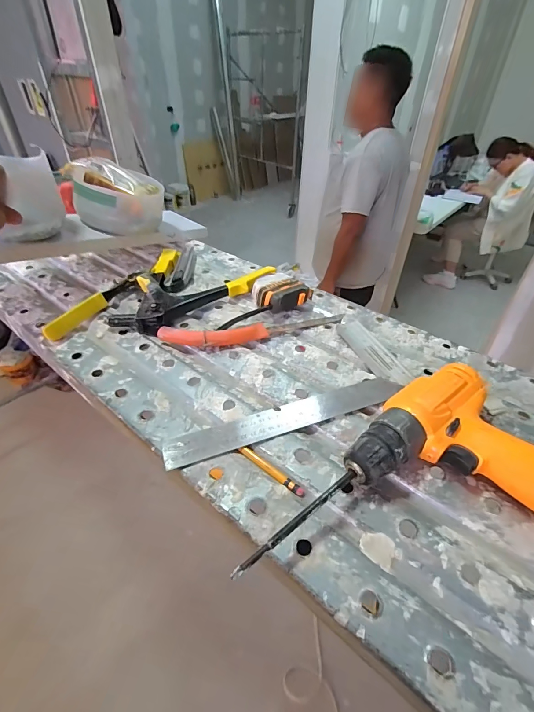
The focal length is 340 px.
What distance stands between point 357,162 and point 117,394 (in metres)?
1.286

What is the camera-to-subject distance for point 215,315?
52.3cm

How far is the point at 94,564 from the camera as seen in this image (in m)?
1.252

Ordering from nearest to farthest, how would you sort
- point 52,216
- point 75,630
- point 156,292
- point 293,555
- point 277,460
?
1. point 293,555
2. point 277,460
3. point 156,292
4. point 52,216
5. point 75,630

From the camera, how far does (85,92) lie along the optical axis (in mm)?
1369

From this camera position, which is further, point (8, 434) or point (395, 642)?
point (8, 434)

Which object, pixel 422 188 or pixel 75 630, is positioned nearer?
pixel 75 630

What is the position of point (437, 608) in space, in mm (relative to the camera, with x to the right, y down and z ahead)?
(125, 184, 250)

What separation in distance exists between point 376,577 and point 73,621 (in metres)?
1.405

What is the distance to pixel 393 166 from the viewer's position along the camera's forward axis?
4.277 ft

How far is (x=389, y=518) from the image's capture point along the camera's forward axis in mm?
292

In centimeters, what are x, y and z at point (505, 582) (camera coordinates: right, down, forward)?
(17.9, 17.0, 25.6)

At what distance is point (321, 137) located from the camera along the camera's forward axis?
7.497 ft

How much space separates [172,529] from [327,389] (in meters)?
1.260

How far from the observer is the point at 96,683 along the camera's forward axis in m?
1.149

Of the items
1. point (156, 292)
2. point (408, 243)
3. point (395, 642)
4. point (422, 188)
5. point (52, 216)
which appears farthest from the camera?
point (408, 243)

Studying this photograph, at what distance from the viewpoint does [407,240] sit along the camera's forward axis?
2247mm

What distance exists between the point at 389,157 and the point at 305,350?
1.152m

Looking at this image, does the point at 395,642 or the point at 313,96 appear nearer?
the point at 395,642

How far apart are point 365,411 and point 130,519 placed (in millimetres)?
1281

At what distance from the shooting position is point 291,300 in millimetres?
523

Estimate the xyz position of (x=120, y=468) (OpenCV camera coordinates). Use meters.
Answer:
(-0.568, 0.437, 1.329)

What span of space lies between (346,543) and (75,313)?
1.469 ft
